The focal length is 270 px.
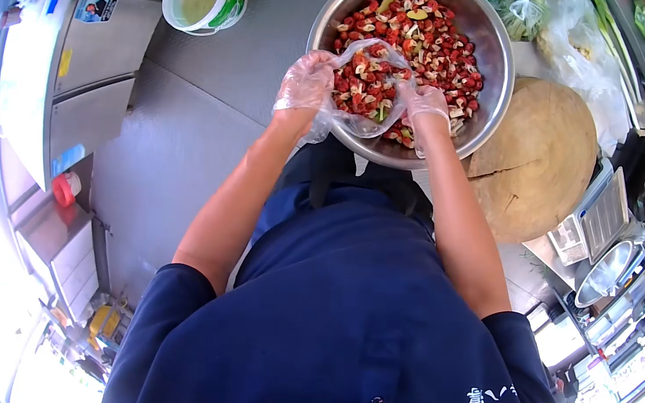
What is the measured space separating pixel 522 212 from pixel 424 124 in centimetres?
38.3

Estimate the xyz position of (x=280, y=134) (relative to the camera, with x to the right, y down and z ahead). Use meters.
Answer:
(-0.056, -0.088, 0.347)

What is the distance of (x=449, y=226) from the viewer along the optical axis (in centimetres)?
33.9

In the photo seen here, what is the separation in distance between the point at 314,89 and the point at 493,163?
39.3 cm

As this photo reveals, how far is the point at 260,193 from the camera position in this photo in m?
0.36

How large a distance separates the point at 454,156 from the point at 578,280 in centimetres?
99.5

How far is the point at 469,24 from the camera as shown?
0.41m

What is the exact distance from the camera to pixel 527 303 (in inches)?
69.46

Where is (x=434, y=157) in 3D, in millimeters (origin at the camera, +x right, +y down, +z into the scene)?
(165, -65, 372)

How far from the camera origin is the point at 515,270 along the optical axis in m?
1.76

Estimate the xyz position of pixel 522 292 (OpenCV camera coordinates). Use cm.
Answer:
(165.2, 78.8, 171.5)

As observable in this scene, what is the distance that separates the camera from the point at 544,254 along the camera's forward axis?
0.93 m

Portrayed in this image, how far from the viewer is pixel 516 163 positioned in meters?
0.47

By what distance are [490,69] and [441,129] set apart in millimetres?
241

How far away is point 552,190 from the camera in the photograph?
0.48m

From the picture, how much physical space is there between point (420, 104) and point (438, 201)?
6.18 inches

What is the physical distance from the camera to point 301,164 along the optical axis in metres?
0.60
